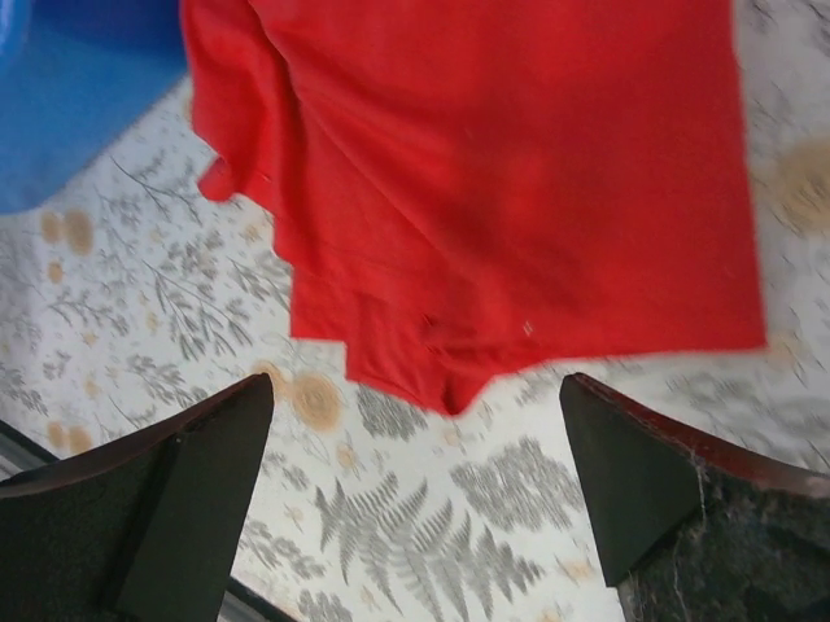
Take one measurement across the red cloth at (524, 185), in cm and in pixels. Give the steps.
Real size ≈ 23.0 cm
Opposite edges: (273, 211), (743, 163)
Apparent size = √((743 - 273)² + (211 - 163)²) = 472 px
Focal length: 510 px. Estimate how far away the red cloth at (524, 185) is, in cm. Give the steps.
Depth = focal length × real size / apparent size = 510 × 23.0 / 472 = 24.9 cm
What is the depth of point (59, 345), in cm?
46.0
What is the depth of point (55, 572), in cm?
6.2
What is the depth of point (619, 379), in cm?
24.6
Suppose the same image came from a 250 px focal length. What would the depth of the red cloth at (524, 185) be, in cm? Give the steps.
Depth = focal length × real size / apparent size = 250 × 23.0 / 472 = 12.2 cm
